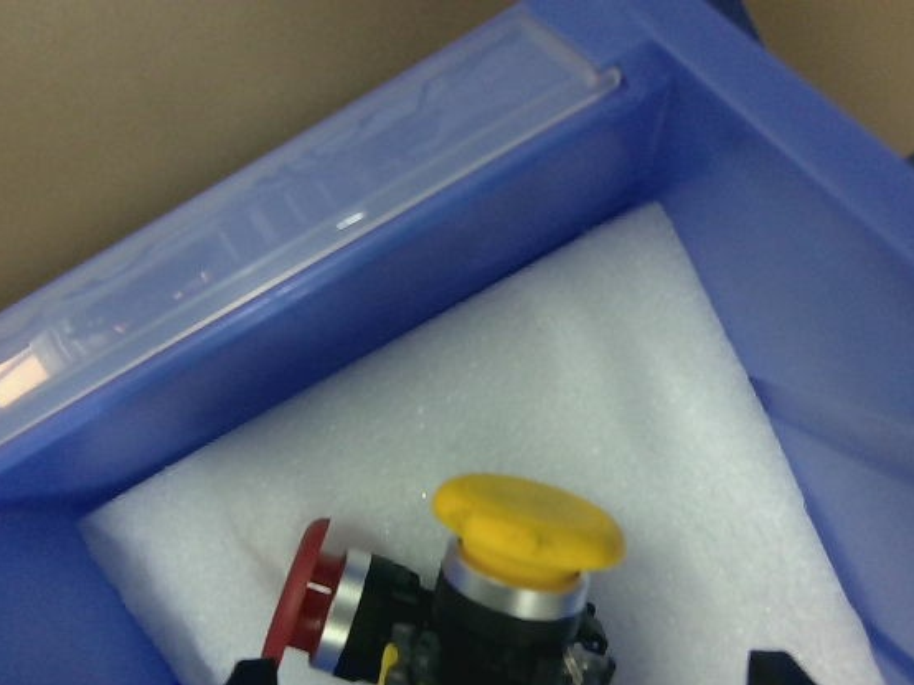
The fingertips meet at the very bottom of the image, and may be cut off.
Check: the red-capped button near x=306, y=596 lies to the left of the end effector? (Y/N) Y
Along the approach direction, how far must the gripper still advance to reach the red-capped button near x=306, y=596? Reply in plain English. Something like 12 millimeters.
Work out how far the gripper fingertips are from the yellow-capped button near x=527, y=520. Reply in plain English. Around 41 millimeters to the yellow-capped button near x=527, y=520.
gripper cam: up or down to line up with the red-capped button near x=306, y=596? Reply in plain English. Nudge it up.
